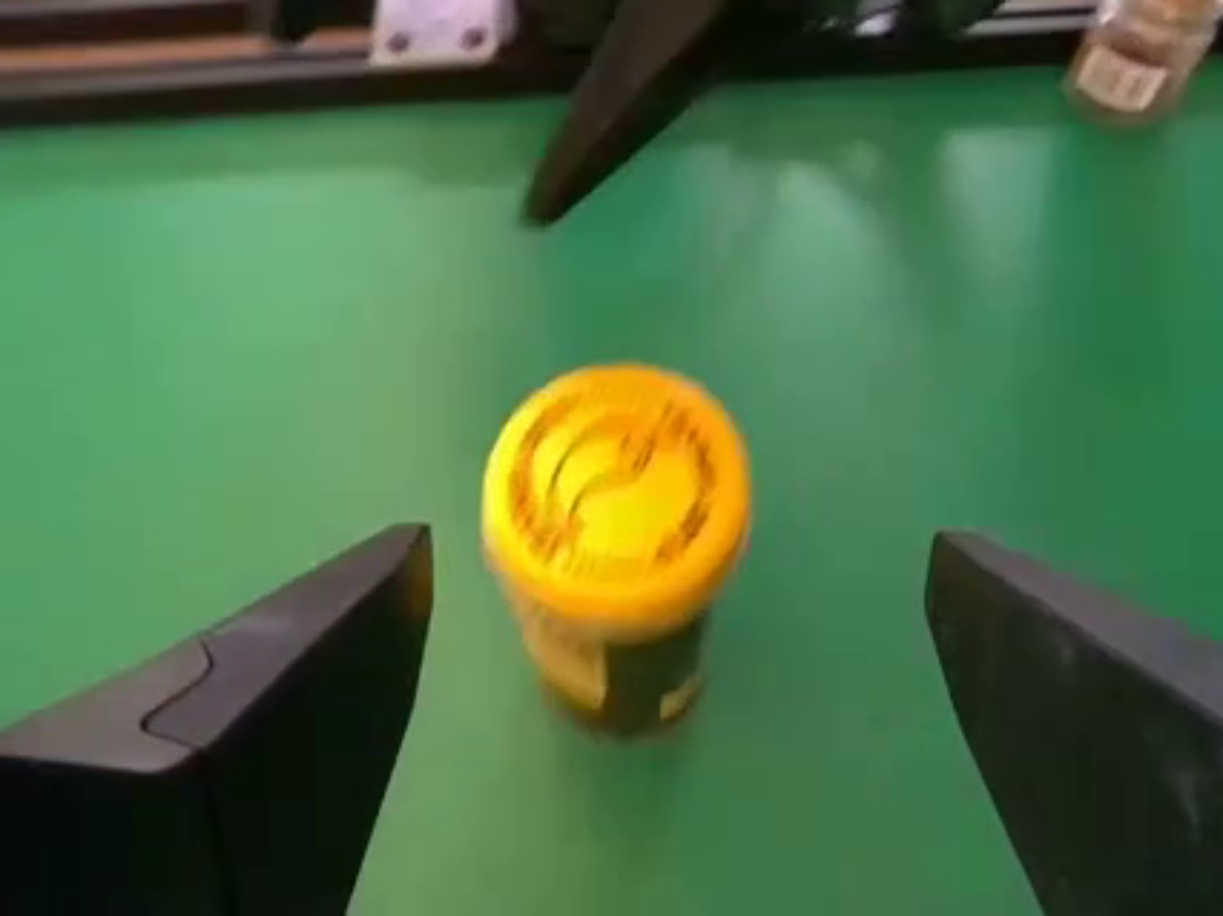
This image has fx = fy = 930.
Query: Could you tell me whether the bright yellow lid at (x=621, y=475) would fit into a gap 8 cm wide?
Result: Yes.
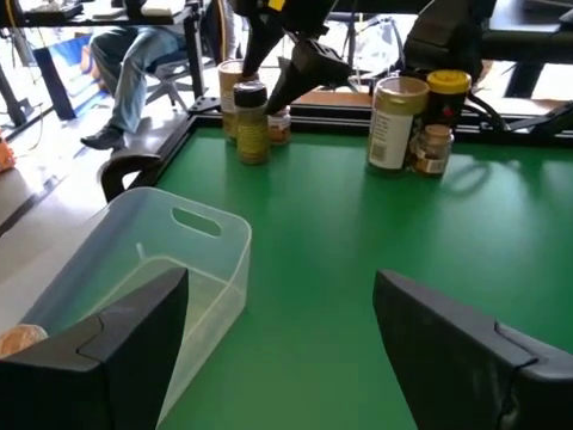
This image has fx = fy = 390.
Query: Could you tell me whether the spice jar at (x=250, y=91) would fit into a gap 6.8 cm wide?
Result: Yes.
